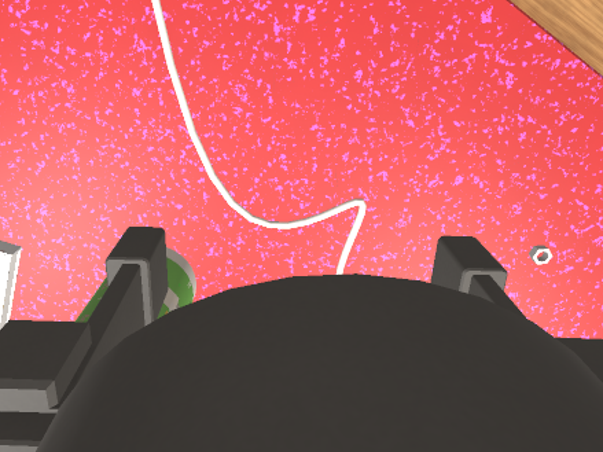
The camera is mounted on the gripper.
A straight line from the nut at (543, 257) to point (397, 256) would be 4in long.
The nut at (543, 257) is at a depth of 15in.
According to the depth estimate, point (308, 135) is 13in from the camera.
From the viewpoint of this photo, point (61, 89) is 12in away.
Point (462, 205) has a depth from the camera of 14in.
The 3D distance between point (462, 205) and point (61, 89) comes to 12in.
